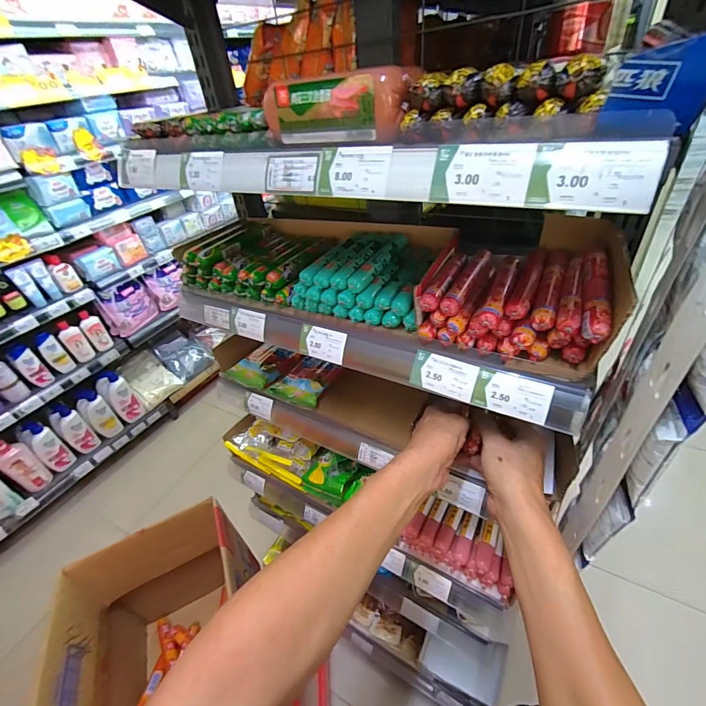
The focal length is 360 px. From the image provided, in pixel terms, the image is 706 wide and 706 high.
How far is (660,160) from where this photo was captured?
0.215m

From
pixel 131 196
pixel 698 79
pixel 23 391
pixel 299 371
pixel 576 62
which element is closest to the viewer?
pixel 698 79

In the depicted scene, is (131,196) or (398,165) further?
(131,196)

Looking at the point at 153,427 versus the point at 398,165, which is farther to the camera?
the point at 153,427

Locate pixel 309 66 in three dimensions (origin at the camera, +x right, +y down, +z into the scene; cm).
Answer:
(-6.2, -40.6, 51.3)

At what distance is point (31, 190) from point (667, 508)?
2.196 meters

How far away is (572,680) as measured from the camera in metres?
0.273

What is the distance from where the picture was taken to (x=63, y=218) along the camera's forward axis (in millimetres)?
1175

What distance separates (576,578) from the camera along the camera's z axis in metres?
0.308

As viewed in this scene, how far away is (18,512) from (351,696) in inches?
45.11

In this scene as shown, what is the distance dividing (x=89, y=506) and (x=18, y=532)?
196 millimetres

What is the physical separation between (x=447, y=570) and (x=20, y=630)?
1314 mm

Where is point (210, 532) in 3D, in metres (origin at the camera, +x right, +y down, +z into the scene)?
(-0.270, 0.339, 0.681)

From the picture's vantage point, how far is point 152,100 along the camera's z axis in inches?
53.13

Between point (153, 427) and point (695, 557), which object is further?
point (153, 427)

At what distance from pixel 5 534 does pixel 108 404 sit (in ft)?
1.531

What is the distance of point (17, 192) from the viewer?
1.103 meters

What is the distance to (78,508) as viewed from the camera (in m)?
1.293

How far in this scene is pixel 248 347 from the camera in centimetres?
73.3

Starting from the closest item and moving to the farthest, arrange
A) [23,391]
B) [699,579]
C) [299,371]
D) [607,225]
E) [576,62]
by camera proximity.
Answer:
[576,62] → [607,225] → [299,371] → [699,579] → [23,391]

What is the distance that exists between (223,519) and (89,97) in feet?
4.685

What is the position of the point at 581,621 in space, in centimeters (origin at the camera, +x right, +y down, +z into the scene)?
(18.2, 21.4, 28.8)

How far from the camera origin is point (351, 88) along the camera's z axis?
0.971 ft
